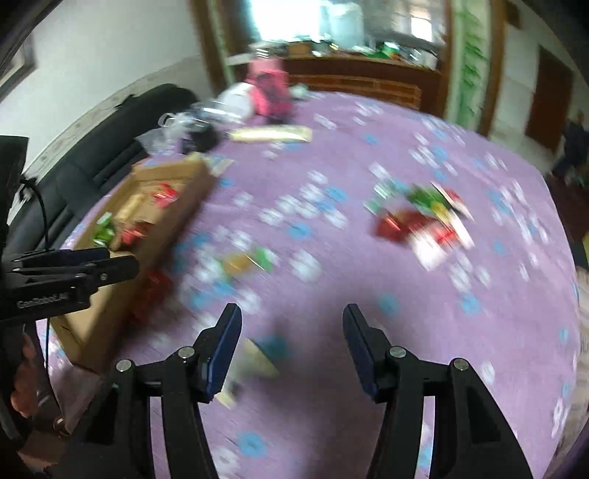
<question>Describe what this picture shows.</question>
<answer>A black two-fingered gripper is held over a table with a purple flowered cloth, with small colourful packets scattered on it and a cardboard box of more packets on the left.</answer>
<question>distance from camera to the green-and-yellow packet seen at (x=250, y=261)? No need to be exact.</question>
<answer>225 mm.</answer>
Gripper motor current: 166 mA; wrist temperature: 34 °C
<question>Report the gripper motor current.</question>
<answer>The gripper motor current is 166 mA.</answer>
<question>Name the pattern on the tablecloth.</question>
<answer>White and blue flowers</answer>
